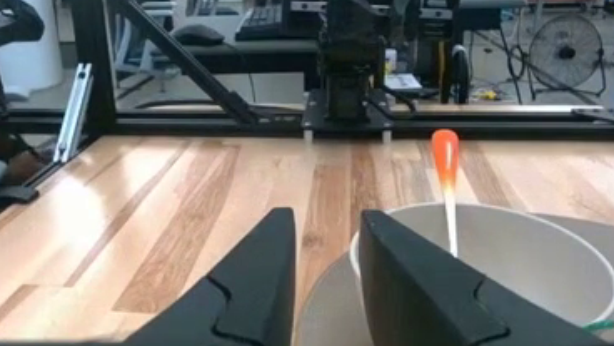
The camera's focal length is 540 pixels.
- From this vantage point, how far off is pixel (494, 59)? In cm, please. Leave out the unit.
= 424.7
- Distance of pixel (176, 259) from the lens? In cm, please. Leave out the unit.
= 47.0
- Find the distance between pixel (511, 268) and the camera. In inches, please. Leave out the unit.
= 15.1
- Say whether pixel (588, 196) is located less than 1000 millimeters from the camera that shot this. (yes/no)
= Yes.
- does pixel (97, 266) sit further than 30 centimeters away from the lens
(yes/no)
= Yes.
